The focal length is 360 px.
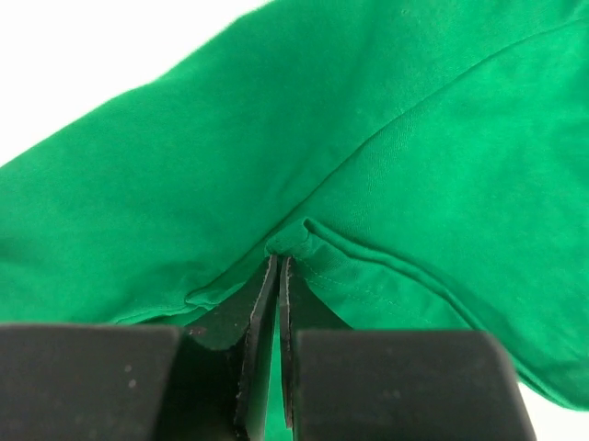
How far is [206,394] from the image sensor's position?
0.038m

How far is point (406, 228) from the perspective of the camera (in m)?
0.151

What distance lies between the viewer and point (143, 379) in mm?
31

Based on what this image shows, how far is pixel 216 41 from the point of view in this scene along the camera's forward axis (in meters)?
0.135

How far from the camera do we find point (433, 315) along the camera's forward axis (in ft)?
0.514

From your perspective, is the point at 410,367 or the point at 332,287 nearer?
the point at 410,367

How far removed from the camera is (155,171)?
0.149 metres

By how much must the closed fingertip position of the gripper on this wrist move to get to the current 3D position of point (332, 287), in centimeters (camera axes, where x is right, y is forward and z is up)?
(2.3, 0.6, -1.0)

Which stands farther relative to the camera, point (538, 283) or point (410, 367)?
point (538, 283)

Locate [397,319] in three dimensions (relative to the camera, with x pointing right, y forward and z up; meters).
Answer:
(0.045, 0.157, -0.041)

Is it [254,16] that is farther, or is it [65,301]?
[65,301]

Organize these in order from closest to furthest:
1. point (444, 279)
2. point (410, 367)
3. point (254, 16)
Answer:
point (410, 367) < point (254, 16) < point (444, 279)

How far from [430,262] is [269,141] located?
85 millimetres

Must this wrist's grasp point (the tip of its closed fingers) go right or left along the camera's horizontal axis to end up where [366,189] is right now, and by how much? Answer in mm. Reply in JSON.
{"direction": "right", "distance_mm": 36}

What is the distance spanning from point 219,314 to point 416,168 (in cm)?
9.9

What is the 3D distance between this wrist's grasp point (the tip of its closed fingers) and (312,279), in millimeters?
16

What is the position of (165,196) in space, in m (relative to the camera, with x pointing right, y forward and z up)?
(-0.054, 0.151, 0.013)

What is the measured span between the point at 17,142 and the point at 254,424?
0.557 ft

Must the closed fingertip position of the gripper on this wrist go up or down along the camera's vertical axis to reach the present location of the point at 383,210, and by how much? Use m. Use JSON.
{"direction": "up", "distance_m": 0.023}

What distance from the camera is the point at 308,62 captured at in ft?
0.440

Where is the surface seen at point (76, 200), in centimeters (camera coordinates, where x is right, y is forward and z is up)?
(-9.4, 15.4, 1.1)

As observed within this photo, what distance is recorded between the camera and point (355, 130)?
142 mm

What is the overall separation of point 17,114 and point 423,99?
17.6 centimetres

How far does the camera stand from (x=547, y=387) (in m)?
0.155

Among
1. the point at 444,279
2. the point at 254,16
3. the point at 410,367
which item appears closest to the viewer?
the point at 410,367

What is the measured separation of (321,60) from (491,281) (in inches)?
4.54

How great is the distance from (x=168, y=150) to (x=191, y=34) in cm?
4.8
